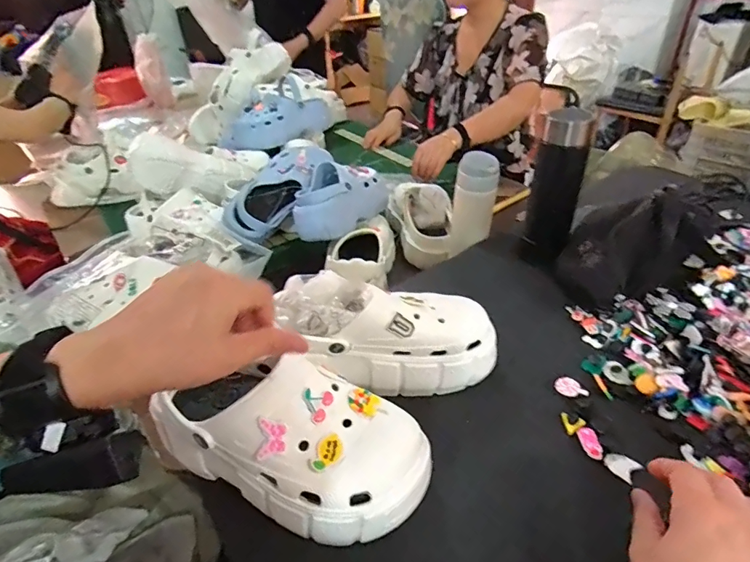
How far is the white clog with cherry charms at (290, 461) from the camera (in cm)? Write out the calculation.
Opposite edges: (155, 394), (403, 522)
Physical size ≈ 22.6 cm
Size in pixels = √((403 − 155)² + (522 − 394)²) = 279 px
Focal length ≈ 440 px
Depth = focal length × physical size / size in pixels = 440 × 22.6 / 279 = 35.6 cm
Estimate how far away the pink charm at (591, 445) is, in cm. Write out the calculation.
Opposite edges: (582, 427), (599, 461)
Physical size ≈ 3.5 cm
Size in pixels = √((599 − 582)² + (461 − 427)²) = 38 px
Depth = focal length × physical size / size in pixels = 440 × 3.5 / 38 = 40.5 cm
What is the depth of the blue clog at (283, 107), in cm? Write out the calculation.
Opposite edges: (222, 147), (319, 97)
Physical size ≈ 28.4 cm
Size in pixels = √((319 − 222)² + (147 − 97)²) = 109 px
Depth = focal length × physical size / size in pixels = 440 × 28.4 / 109 = 114.6 cm
